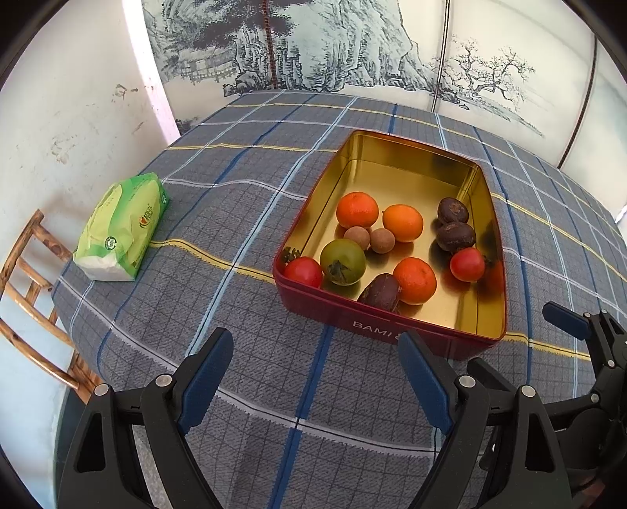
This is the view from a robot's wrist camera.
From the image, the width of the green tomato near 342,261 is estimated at 0.035 m.
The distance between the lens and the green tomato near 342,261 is 0.180 m.
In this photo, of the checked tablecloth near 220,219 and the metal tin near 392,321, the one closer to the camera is the metal tin.
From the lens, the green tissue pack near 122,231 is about 0.197 m away.
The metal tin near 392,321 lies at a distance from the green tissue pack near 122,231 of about 0.272 m.
